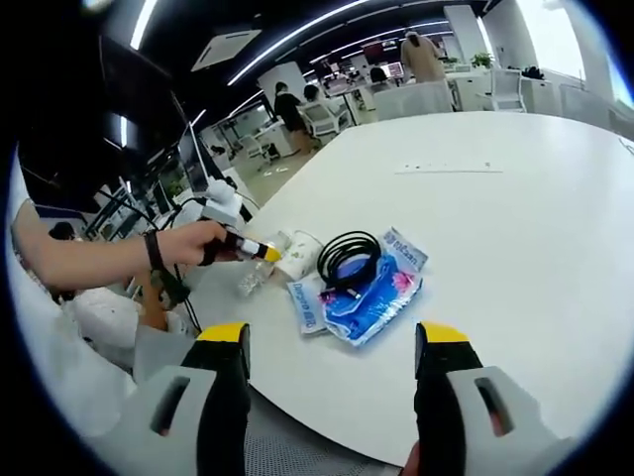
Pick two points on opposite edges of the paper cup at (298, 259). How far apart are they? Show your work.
Actual size ≈ 8.5 cm
Edge pixels: (287, 278), (312, 236)
Apparent size = √((312 - 287)² + (278 - 236)²) = 49 px
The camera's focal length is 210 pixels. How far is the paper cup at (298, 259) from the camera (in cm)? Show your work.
Distance = focal length × actual size / apparent size = 210 × 8.5 / 49 = 36.4 cm
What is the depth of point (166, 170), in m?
3.88
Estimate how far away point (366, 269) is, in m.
0.30
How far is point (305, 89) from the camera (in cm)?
245.5
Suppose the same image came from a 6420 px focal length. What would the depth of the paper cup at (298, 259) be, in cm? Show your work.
Distance = focal length × actual size / apparent size = 6420 × 8.5 / 49 = 1113.7 cm
